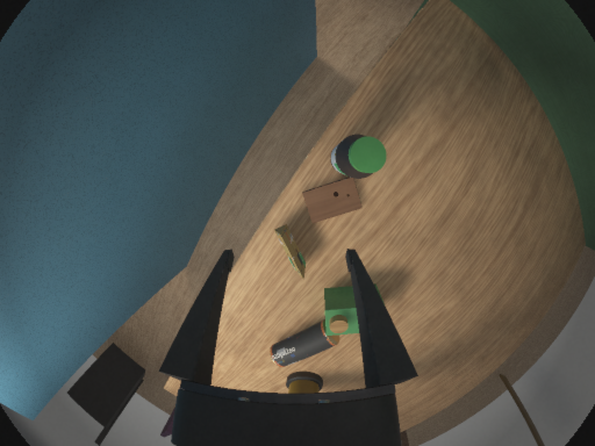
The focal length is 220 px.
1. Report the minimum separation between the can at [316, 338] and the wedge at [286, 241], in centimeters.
11.0 centimetres
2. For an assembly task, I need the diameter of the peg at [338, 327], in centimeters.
2.7 centimetres
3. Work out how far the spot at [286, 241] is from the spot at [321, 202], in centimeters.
7.4 centimetres
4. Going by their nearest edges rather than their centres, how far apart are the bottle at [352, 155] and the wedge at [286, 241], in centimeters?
11.0 centimetres
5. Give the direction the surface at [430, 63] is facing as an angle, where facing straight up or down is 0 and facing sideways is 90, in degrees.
0 degrees
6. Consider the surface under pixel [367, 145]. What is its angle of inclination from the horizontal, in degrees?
0 degrees
